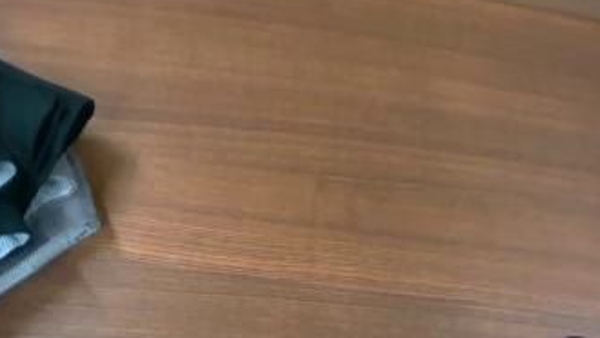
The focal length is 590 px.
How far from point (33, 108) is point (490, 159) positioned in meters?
0.425

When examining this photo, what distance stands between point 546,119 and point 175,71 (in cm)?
39.4

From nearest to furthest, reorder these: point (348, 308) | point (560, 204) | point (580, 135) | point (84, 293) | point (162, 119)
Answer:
point (84, 293) < point (348, 308) < point (162, 119) < point (560, 204) < point (580, 135)

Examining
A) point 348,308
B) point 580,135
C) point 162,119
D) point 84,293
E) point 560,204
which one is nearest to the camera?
point 84,293

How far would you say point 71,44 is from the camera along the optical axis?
0.557m

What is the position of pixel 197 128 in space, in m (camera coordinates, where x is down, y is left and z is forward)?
(-0.038, 0.096, 0.544)

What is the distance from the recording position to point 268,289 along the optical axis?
48.5cm

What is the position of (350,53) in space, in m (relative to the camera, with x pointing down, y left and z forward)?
(-0.123, -0.052, 0.627)

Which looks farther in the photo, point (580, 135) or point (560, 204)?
point (580, 135)

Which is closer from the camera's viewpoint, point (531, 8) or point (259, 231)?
point (259, 231)

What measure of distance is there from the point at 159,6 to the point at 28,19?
129 millimetres

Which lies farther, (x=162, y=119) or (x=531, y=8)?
(x=531, y=8)

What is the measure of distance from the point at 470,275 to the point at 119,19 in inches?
16.42

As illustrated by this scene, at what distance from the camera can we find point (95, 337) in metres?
0.438

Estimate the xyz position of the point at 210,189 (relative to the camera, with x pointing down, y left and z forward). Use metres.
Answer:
(0.018, 0.080, 0.516)

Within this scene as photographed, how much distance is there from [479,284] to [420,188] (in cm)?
10.1

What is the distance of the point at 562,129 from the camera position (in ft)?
2.101

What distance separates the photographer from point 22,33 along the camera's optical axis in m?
0.551

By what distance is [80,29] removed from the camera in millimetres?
567

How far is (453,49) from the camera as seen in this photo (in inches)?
26.09

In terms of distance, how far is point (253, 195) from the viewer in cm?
52.3

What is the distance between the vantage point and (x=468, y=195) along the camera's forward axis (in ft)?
1.883

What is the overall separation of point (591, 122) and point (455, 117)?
6.35 inches
